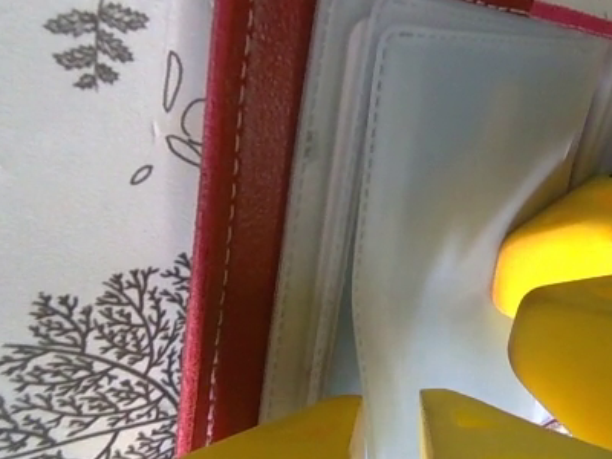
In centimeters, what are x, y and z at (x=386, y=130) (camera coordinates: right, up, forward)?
(1.2, 1.5, 9.1)

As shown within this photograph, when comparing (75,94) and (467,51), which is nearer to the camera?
(75,94)

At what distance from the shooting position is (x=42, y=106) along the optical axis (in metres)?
0.07

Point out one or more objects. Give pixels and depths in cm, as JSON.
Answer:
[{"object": "red cover", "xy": [242, 141], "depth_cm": 7.8}]

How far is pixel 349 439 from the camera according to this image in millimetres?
77

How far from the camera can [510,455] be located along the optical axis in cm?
6.9

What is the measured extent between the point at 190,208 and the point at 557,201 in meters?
0.08

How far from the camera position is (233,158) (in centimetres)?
7.9

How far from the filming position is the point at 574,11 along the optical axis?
10.7 cm

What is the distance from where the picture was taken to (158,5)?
6.9 centimetres

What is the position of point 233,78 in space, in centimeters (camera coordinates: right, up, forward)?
(-0.9, 1.9, 7.5)

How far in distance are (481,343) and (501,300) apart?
0.038ft

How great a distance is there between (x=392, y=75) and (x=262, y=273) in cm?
3.5

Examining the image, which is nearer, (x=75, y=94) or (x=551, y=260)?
(x=75, y=94)

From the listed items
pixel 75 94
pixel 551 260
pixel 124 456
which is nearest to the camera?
pixel 75 94

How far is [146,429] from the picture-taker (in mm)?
90

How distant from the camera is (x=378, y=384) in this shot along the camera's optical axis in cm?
11.1

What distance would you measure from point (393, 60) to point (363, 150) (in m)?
0.01
